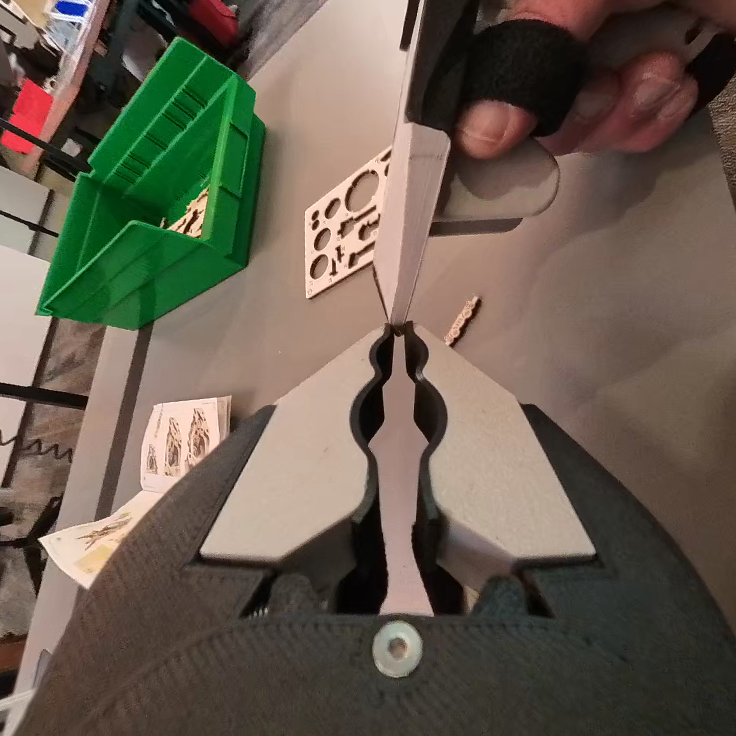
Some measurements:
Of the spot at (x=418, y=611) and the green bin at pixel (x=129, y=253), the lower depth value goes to the spot at (x=418, y=611).
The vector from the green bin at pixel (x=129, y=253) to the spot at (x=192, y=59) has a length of 21 cm.
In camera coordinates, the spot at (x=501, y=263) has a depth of 21 cm.
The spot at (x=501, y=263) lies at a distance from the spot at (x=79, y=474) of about 62 cm.
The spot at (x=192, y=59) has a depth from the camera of 42 cm.
